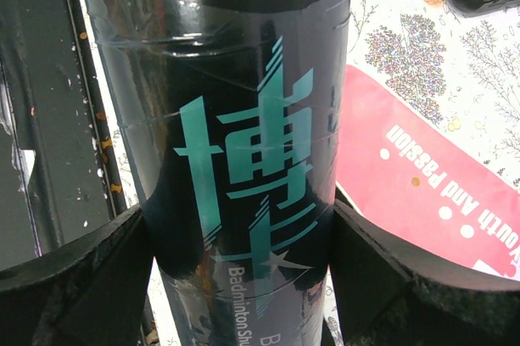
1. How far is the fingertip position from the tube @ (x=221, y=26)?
roughly 90 mm
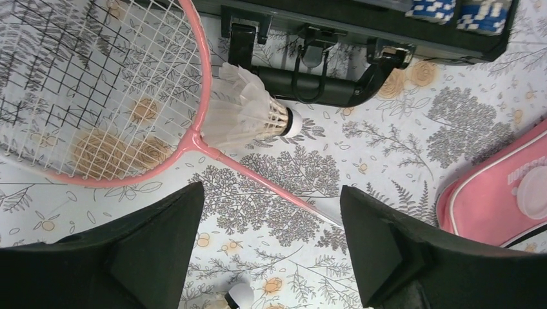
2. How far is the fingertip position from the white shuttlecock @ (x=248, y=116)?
roughly 67 mm
